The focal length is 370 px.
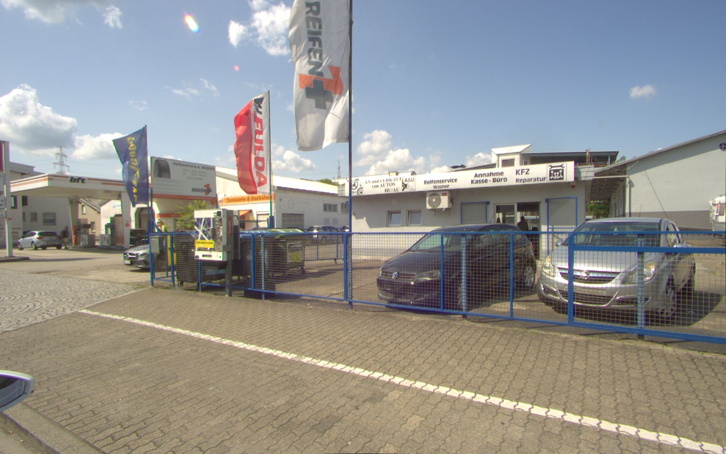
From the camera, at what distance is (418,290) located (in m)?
5.72

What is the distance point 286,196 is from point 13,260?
56.8 ft

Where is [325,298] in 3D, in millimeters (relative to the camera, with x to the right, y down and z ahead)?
(-801, 1300, 7803)

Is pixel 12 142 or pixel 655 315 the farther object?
pixel 12 142

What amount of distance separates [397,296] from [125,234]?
28518 mm

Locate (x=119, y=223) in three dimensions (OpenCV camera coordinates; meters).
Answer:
(-18.85, -0.75, 28.65)

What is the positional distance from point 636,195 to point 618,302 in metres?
28.3

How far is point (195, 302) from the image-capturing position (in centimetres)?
708

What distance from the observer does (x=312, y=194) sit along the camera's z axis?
33.9 meters

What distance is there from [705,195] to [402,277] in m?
29.9

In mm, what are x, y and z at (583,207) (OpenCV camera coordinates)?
(7436, -872, 12556)

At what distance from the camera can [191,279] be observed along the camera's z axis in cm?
878

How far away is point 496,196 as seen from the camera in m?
14.0

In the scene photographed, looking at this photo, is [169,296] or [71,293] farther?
[71,293]

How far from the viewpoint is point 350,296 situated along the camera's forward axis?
6999 mm

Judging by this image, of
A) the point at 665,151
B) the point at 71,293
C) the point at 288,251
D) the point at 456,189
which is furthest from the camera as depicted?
the point at 665,151

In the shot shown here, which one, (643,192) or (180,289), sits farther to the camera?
(643,192)

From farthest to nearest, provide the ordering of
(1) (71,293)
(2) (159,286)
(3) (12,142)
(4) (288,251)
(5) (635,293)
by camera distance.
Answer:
(3) (12,142), (4) (288,251), (2) (159,286), (1) (71,293), (5) (635,293)

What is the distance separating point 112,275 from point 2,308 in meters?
4.99

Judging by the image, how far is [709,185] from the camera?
25343 mm

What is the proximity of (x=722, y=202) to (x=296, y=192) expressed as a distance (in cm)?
2813

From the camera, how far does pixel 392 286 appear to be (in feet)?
19.5

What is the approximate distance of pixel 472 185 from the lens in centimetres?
1378
